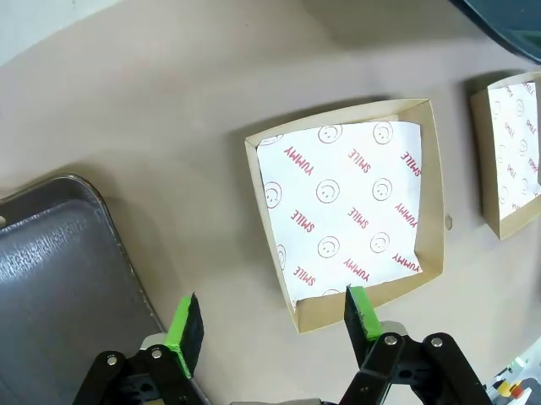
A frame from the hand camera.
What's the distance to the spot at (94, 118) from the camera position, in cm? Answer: Roughly 17.9 centimeters from the viewpoint.
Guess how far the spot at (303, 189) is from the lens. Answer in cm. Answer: Depth: 21.3 centimeters.
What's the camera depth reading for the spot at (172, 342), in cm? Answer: Roughly 9.7 centimeters.
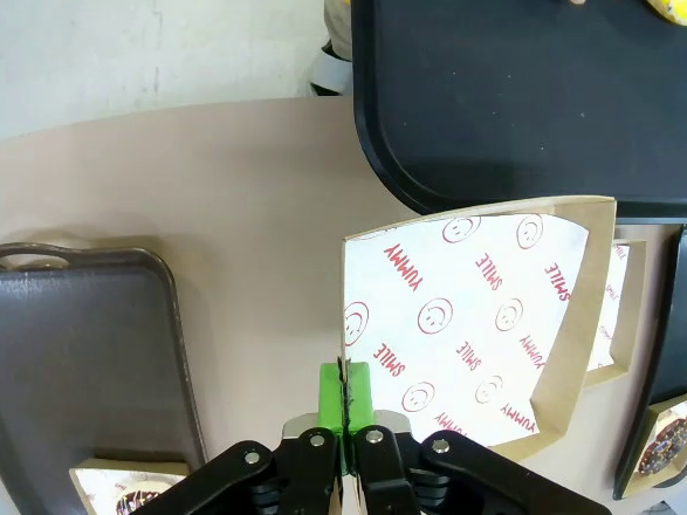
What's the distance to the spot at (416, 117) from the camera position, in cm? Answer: Roughly 21.3 centimeters from the viewpoint.
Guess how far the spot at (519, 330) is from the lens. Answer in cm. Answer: Depth: 18.4 centimeters.
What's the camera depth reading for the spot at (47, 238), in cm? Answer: Roughly 30.7 centimeters.
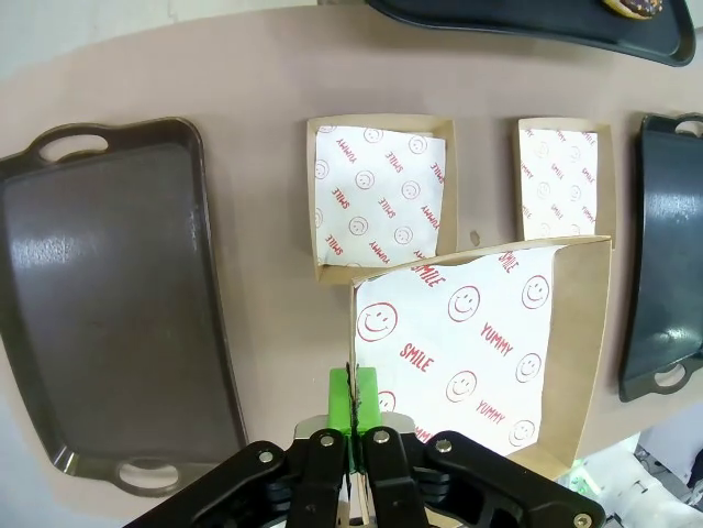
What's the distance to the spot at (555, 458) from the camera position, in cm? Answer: Roughly 19.6 centimeters from the viewpoint.
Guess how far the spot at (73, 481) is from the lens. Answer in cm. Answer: Depth: 40.1 centimeters.
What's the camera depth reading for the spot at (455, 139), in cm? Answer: Roughly 35.0 centimeters.
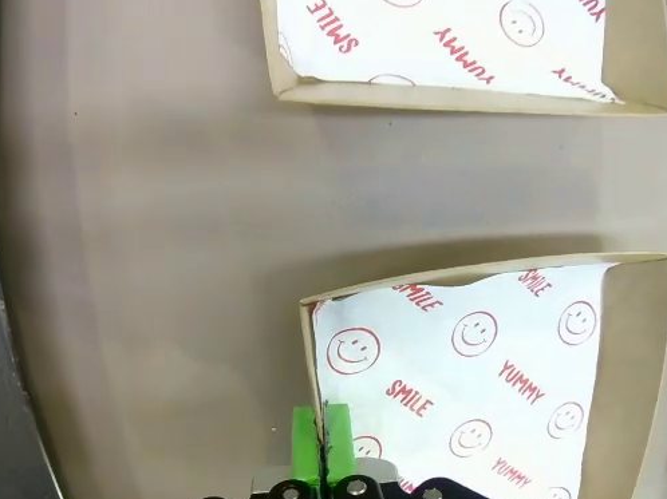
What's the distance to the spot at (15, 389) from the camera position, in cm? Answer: Roughly 15.6 centimeters from the viewpoint.
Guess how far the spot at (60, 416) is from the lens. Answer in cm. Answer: Depth: 16.3 centimeters.
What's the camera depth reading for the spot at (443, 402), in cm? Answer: Roughly 16.7 centimeters.
